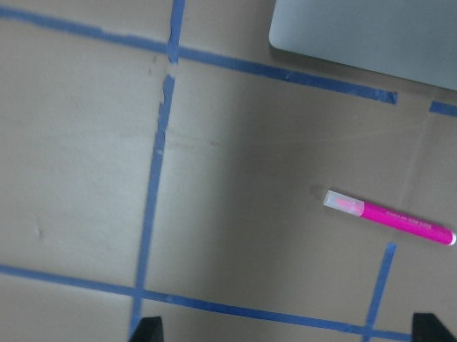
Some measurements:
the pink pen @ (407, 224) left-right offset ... right 13.4 cm
